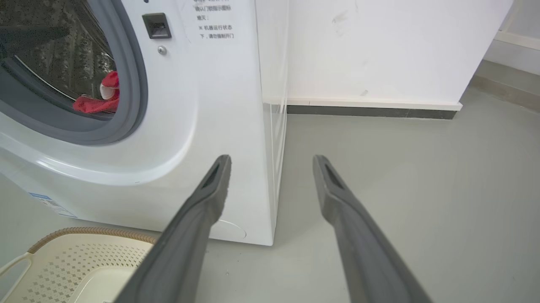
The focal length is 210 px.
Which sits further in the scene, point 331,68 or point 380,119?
point 380,119

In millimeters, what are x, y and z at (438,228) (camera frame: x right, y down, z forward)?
(438, 206, 522)

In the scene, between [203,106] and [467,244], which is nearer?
[203,106]

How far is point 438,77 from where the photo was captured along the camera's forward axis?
0.732 m

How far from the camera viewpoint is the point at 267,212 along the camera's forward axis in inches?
15.05

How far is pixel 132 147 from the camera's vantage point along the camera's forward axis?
0.334m

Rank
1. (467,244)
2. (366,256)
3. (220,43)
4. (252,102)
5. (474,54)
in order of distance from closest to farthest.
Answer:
(366,256)
(220,43)
(252,102)
(467,244)
(474,54)

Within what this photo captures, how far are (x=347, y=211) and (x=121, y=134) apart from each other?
0.346 meters

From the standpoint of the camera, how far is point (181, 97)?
9.86 inches

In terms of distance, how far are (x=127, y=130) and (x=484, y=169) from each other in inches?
38.41

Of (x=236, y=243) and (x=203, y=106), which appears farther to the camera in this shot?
(x=236, y=243)

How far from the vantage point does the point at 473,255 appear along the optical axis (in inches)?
18.31

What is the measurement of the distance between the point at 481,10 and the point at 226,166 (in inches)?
35.84

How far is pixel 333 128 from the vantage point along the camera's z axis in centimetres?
84.1

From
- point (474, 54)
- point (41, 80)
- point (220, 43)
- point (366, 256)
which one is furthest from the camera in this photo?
point (474, 54)

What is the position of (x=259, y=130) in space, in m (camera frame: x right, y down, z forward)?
(-0.011, -0.022, 0.248)

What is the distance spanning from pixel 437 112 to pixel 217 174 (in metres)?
1.022

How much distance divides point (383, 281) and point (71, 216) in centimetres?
77.7

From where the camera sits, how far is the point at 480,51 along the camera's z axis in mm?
648

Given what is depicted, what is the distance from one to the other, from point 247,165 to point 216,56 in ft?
0.496

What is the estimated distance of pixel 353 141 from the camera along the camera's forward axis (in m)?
0.784

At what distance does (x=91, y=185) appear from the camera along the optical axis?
1.305ft

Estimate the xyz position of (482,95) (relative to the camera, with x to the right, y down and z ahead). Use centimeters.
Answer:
(102.9, -25.4, 94.8)
